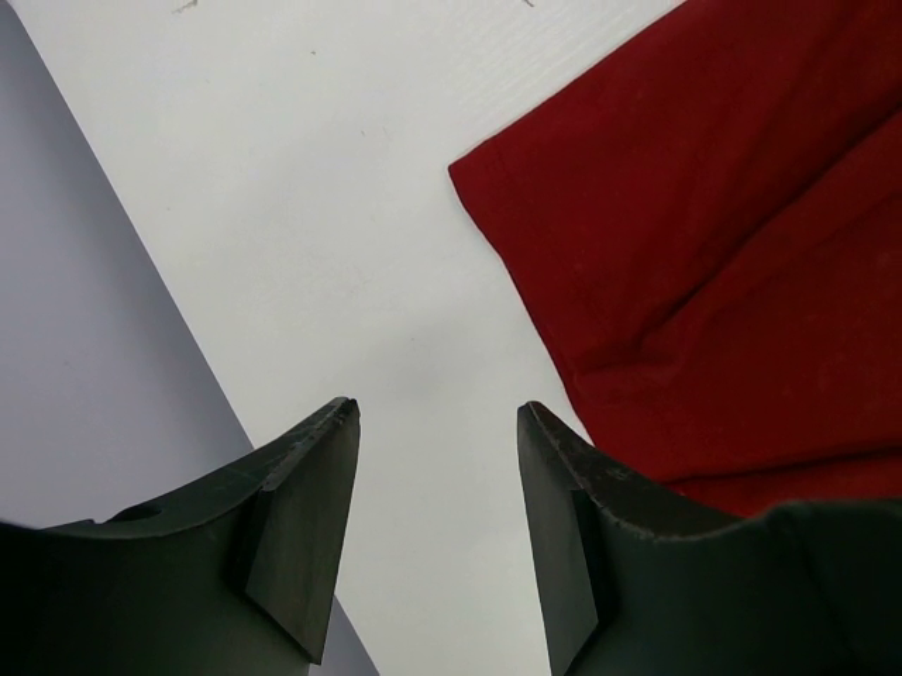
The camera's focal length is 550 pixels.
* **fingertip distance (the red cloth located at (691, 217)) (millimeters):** 122
